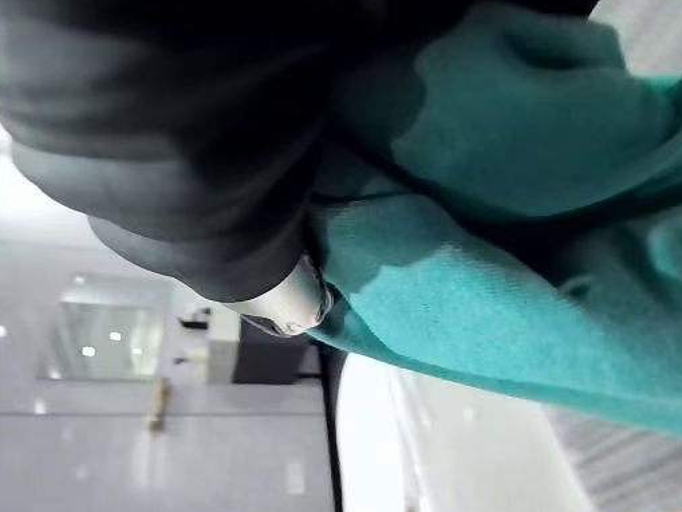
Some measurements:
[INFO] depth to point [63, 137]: 58 mm
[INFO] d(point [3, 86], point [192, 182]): 25 mm
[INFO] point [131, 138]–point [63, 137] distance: 10 mm
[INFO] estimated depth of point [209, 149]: 61 mm
